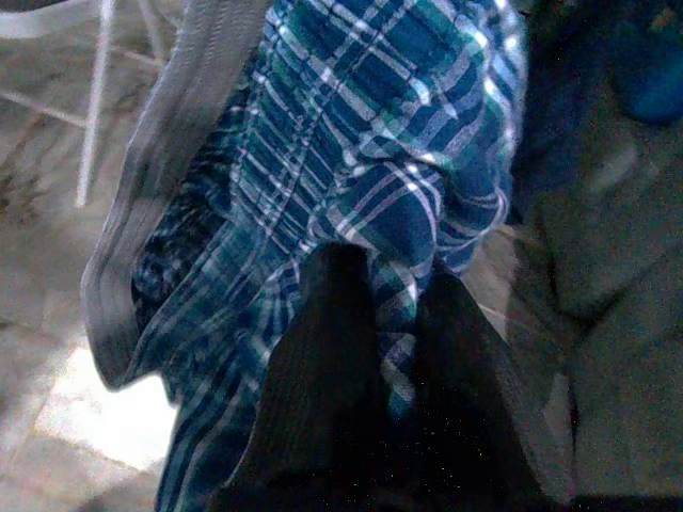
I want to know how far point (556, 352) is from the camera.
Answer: That's 96.8 cm.
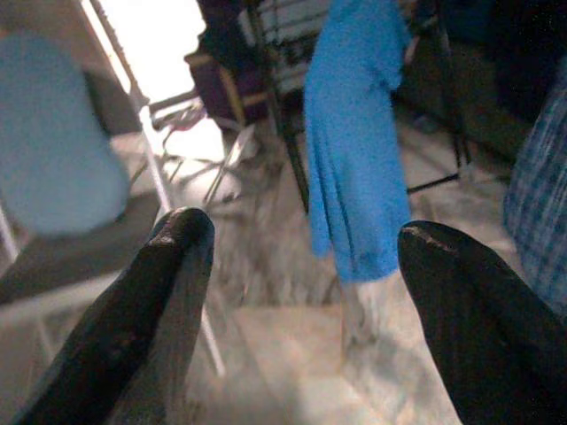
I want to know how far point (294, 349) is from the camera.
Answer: That's 91.4 cm.
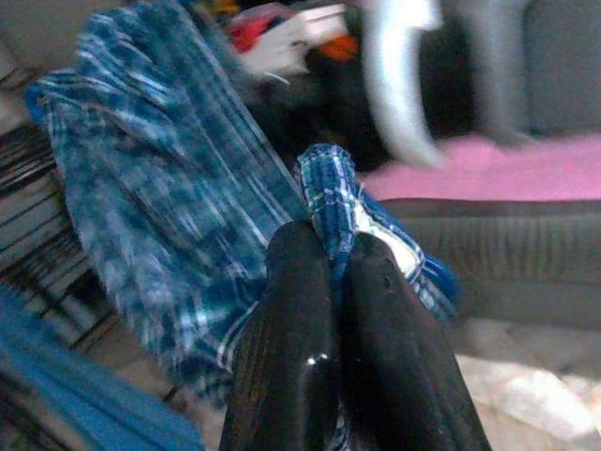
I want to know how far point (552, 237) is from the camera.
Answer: That's 70.9 cm.
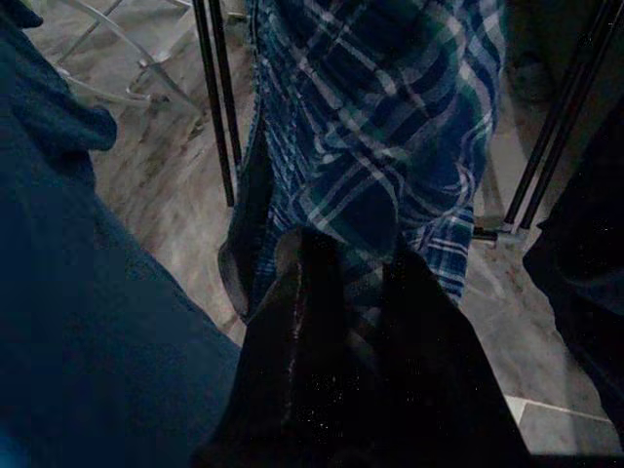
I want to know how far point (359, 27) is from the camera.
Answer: That's 6.5 cm.
